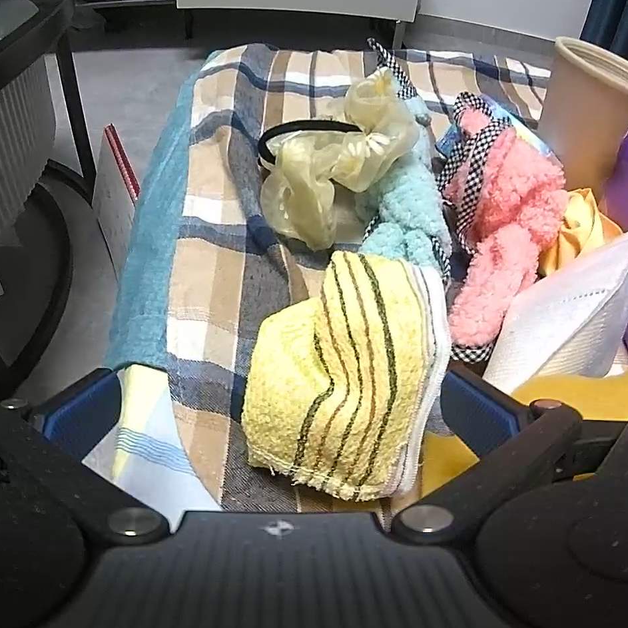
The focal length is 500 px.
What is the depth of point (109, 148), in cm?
68.3
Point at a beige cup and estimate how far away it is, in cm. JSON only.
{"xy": [597, 94], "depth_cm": 23.3}
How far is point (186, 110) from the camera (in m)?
0.354
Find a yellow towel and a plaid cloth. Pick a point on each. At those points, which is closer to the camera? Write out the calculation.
Yellow towel: at (341, 380), depth ≈ 15.0 cm
Plaid cloth: at (234, 275), depth ≈ 24.3 cm
Depths: 15.0 < 24.3
Answer: yellow towel
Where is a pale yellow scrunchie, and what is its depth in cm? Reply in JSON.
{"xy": [585, 227], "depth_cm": 23.4}
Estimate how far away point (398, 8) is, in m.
1.128
